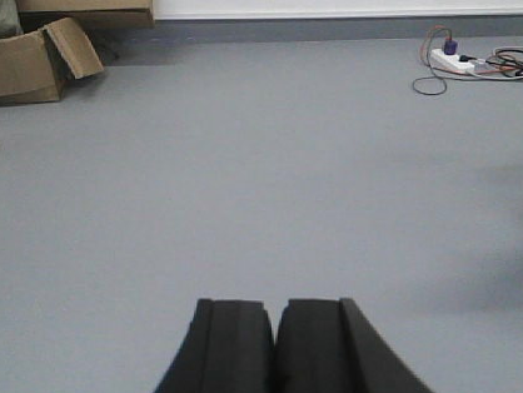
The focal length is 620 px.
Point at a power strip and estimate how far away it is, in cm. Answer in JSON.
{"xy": [443, 61], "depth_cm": 257.0}
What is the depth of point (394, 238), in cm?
161.8
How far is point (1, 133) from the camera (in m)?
2.049
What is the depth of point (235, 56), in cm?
263.0
